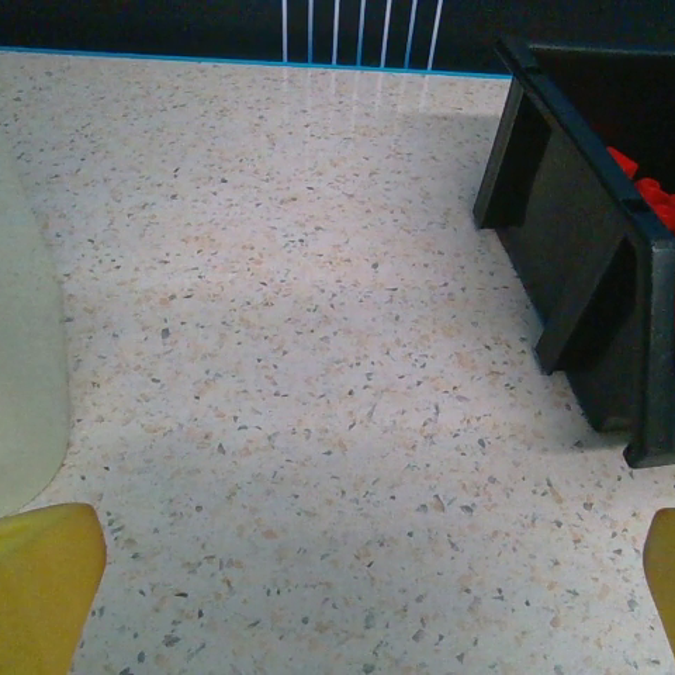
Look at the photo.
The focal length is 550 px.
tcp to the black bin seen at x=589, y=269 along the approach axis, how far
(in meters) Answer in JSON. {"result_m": 0.104}
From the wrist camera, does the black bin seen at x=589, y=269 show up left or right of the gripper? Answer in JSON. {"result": "right"}
